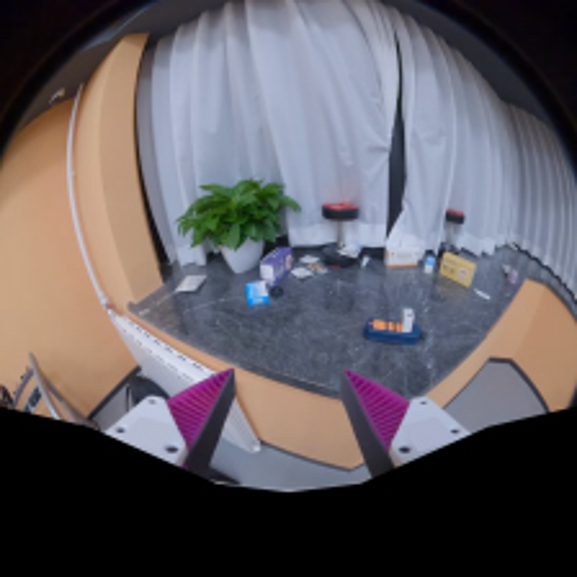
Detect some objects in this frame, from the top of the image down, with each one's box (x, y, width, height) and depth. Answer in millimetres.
- white curtain: [137, 52, 41, 211]; 809 mm
- green potted plant: [178, 180, 123, 93]; 787 mm
- purple box: [260, 247, 34, 39]; 864 mm
- white box: [384, 250, 38, 18]; 954 mm
- yellow box: [440, 252, 37, 36]; 792 mm
- white radiator: [108, 309, 152, 144]; 714 mm
- blue tray: [363, 319, 59, 26]; 588 mm

